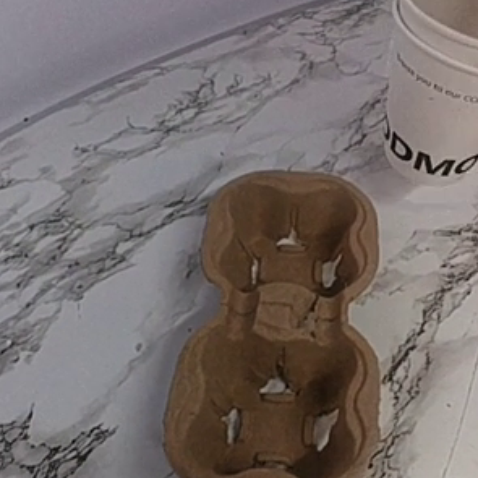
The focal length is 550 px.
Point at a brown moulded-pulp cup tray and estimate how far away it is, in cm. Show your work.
Location: (271, 418)
Endpoints: (190, 338), (363, 338)
Size in the image = 363 − 190 = 173 px
Physical size ≈ 9.1 cm
Distance = focal length × physical size ÷ size in the image = 550 × 9.1 ÷ 173 = 28.9 cm
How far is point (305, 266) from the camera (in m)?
0.365
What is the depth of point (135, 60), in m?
0.526
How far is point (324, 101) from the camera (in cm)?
47.5
